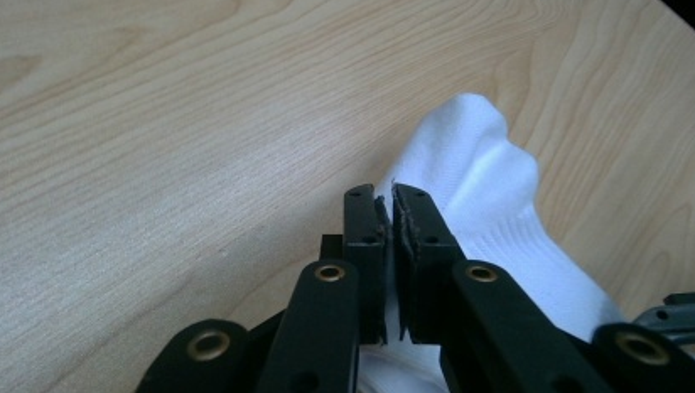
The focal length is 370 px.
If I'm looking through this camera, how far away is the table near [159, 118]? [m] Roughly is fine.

0.13 meters.

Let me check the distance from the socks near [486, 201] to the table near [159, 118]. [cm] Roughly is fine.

12 centimeters.

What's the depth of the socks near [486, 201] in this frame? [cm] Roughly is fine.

12 centimeters.

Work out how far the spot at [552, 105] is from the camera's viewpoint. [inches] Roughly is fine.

8 inches.

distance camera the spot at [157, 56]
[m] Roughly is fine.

0.14 meters.

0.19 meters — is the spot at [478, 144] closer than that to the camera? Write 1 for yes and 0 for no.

1

